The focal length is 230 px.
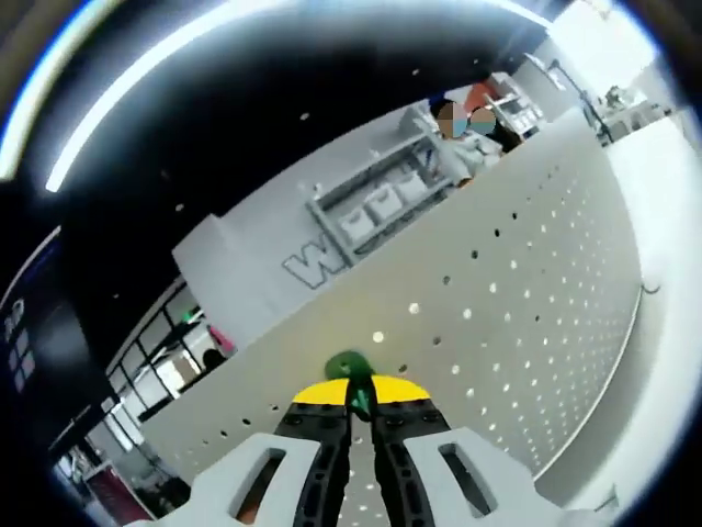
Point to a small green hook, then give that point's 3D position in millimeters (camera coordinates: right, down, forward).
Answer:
(349,371), at (-3, 55, 116)

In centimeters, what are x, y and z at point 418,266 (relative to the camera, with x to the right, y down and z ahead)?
(3.5, -0.1, 12.8)

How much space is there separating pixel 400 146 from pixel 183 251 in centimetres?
279.6

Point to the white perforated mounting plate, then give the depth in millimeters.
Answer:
(516,296), 134 millimeters

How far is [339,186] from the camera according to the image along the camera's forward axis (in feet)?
6.729

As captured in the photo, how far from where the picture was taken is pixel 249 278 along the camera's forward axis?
2394 millimetres

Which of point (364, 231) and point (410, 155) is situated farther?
point (410, 155)

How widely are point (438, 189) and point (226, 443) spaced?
95.64 inches

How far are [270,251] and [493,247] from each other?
8.664ft

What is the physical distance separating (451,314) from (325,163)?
2.816m

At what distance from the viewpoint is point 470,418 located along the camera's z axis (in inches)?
5.04

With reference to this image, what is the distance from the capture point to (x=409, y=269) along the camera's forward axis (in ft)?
0.417

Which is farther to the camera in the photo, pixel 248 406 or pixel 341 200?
pixel 341 200

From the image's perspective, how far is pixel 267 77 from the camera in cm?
134.4

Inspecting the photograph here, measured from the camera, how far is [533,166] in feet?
0.468

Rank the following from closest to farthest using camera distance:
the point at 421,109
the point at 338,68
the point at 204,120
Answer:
the point at 204,120, the point at 338,68, the point at 421,109

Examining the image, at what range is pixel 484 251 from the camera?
13.3 centimetres

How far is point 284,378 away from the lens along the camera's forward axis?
118mm

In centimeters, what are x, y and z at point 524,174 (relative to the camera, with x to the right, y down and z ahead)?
(13.7, -7.6, 14.1)
